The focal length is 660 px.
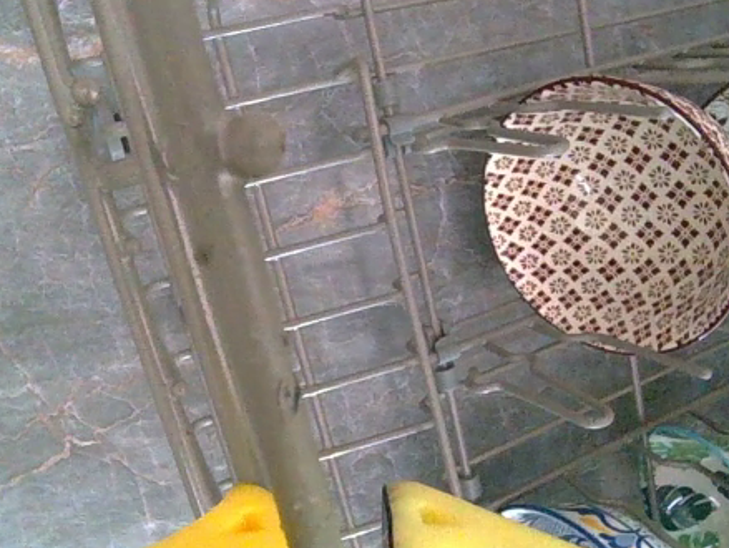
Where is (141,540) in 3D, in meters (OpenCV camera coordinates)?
(-0.101, 0.120, 0.292)

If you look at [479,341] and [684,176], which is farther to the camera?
[479,341]

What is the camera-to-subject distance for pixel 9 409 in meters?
0.27

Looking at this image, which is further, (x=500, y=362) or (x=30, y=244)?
(x=500, y=362)

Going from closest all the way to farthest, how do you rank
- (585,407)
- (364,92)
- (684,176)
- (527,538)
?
1. (527,538)
2. (684,176)
3. (364,92)
4. (585,407)

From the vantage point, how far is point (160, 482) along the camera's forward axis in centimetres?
29.2

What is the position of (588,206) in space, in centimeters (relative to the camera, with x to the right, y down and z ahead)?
(9.7, -2.9, 28.3)

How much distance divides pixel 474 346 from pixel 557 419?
0.07m

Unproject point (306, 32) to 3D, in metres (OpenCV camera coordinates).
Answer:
(-0.026, -0.109, 0.295)

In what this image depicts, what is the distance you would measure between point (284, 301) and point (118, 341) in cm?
7.5

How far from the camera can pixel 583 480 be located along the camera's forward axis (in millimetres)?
385

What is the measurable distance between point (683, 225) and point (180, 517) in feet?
0.83

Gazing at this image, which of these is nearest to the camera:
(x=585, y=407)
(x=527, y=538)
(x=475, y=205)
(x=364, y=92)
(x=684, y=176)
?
(x=527, y=538)

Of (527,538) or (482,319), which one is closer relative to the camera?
(527,538)

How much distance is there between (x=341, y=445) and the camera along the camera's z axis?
32.4cm

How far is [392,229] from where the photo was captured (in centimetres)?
31.6

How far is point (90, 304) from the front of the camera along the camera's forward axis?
27.3 cm

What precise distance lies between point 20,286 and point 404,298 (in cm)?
17.0

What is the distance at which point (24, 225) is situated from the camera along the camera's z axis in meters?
0.26

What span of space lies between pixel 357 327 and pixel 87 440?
13.2 centimetres

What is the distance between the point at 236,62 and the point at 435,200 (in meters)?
0.12

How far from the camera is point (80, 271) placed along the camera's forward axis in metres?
0.27

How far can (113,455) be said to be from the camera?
0.930 feet
